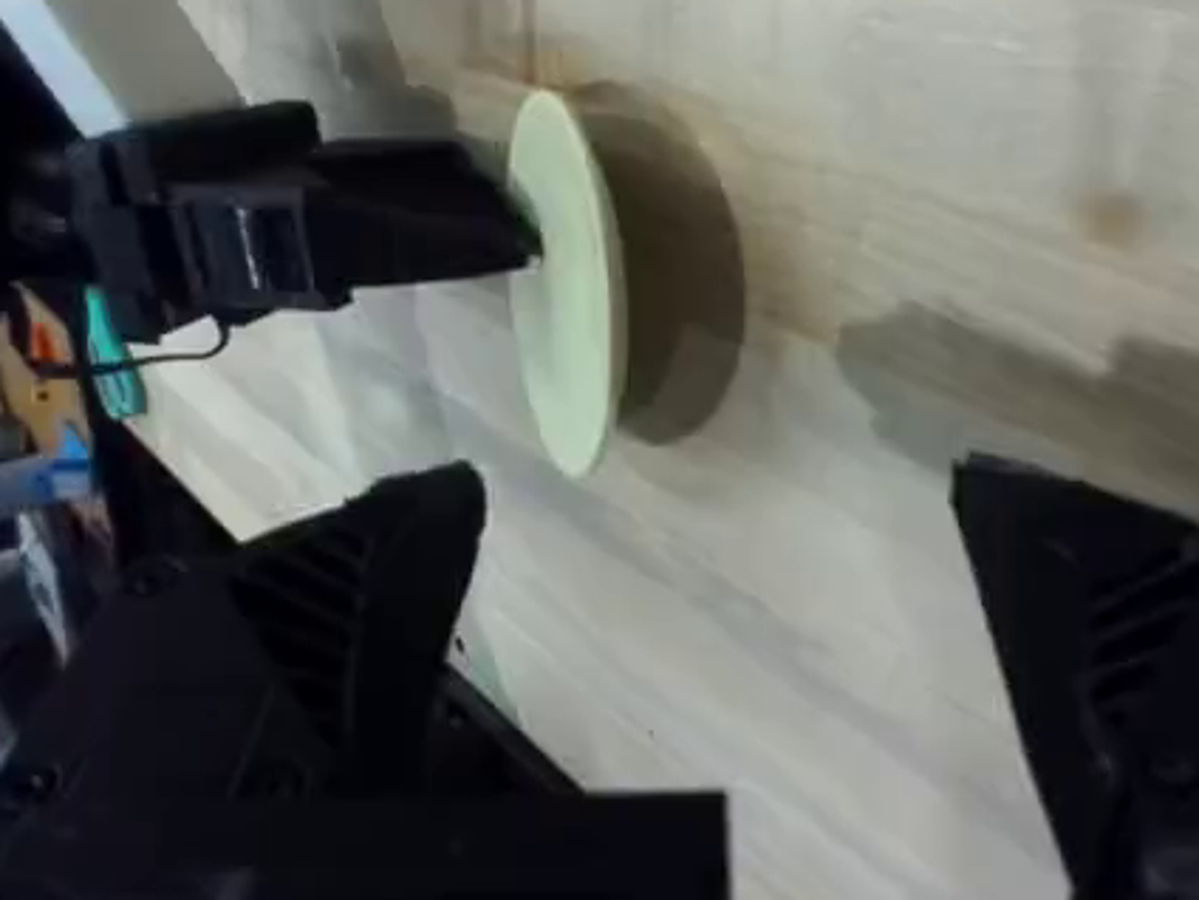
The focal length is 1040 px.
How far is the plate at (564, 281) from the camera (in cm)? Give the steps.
Real size ≈ 11.3 cm
Edges: (563, 97), (572, 476)
Apparent size = √((572 − 563)² + (476 − 97)²) = 379 px
Depth = focal length × real size / apparent size = 1040 × 11.3 / 379 = 31.0 cm
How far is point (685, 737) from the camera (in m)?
0.37
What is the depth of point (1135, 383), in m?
0.21
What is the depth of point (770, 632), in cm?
32.2
